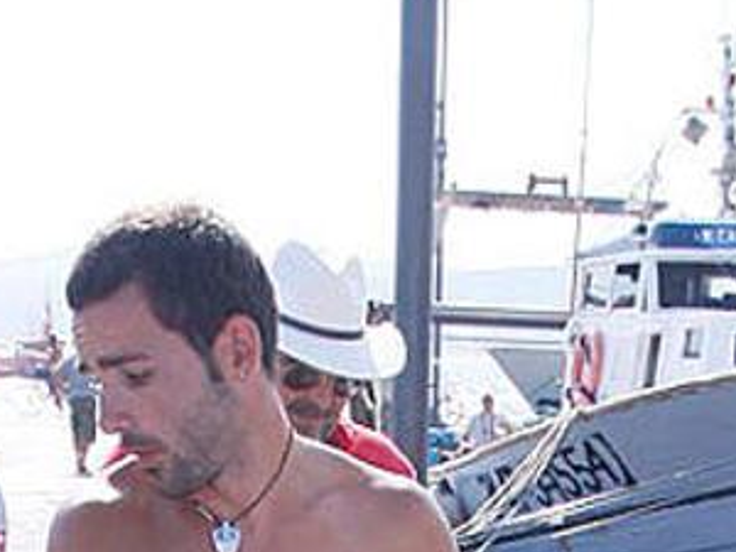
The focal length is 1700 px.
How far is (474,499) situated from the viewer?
12203mm

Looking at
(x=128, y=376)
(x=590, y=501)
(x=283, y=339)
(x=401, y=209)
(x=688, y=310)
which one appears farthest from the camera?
(x=688, y=310)

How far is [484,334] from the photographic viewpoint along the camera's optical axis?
1895 inches

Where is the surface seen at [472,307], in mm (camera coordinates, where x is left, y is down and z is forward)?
(-2030, 616, 33009)

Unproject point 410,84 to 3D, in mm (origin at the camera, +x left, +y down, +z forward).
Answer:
(-149, -661, 5863)

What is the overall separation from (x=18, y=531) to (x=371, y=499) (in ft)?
35.0

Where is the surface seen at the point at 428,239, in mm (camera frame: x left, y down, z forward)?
(-210, -128, 5897)

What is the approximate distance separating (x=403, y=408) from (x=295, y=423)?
9.63 feet

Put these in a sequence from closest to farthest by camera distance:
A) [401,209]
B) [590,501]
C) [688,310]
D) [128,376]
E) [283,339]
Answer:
[128,376], [283,339], [401,209], [590,501], [688,310]

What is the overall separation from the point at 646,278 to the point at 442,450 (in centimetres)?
534

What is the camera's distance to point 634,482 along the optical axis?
1038cm

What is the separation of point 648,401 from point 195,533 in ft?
26.5

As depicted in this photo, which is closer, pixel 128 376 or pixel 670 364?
pixel 128 376

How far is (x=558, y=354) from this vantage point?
150ft

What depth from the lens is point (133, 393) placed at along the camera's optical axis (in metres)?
2.28

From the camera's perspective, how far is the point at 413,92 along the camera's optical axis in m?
5.85

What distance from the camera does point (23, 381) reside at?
47.4 m

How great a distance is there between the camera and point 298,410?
137 inches

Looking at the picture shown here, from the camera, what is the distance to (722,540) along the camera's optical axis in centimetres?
1023

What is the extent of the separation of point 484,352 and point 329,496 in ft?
143

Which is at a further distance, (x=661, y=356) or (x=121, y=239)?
(x=661, y=356)

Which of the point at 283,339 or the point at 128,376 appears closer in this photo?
the point at 128,376

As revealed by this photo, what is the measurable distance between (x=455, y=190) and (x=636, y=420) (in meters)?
21.9
